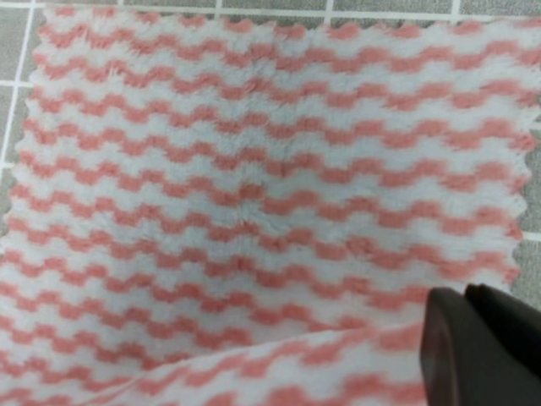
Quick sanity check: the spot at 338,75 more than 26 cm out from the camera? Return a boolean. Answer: False
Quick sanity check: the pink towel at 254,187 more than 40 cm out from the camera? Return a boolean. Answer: False
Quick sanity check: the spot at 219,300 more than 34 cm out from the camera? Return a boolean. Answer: False
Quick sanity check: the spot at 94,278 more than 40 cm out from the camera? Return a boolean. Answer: False
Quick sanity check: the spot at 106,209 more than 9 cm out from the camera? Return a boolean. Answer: True
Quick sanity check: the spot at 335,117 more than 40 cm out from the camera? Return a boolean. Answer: False
